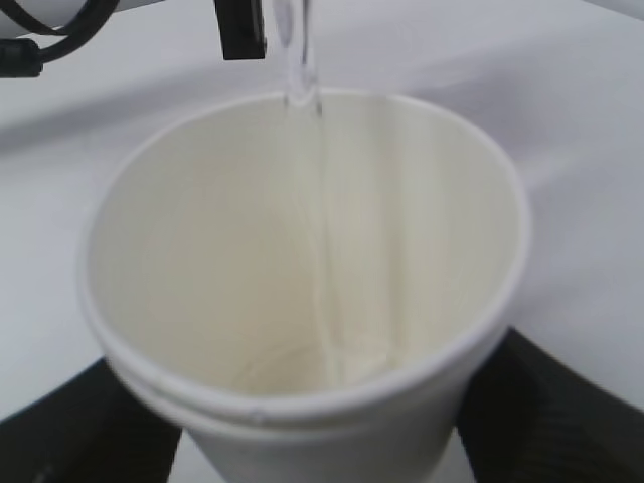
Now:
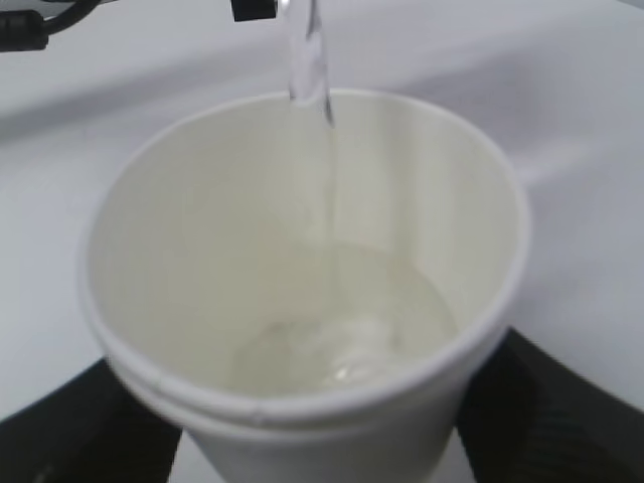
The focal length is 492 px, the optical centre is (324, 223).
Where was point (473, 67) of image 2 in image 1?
[470, 76]
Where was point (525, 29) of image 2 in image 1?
[522, 38]
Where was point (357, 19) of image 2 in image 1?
[356, 28]
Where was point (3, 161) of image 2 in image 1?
[5, 170]
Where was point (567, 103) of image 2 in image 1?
[563, 111]
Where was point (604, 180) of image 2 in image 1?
[599, 188]
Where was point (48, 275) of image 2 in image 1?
[49, 284]
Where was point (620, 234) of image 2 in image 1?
[615, 242]
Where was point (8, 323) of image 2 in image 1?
[8, 332]
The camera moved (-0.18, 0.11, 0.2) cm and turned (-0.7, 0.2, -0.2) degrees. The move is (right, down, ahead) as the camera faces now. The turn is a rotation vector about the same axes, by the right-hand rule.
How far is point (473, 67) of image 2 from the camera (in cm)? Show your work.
In image 1: (470, 76)
Lens distortion: small
Corrected for the turn = (470, 76) rotated by (0.7, -0.2, 0.2) degrees = (469, 70)
Disparity in x = 469 - 473 = -4 px, too small to triangulate
Depth by eye ~ 37.4 cm
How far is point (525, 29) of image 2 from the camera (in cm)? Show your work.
In image 1: (522, 38)
Lens distortion: small
Corrected for the turn = (522, 38) rotated by (0.7, -0.2, 0.2) degrees = (522, 32)
Disparity in x = 522 - 525 = -3 px, too small to triangulate
Depth by eye ~ 41.6 cm
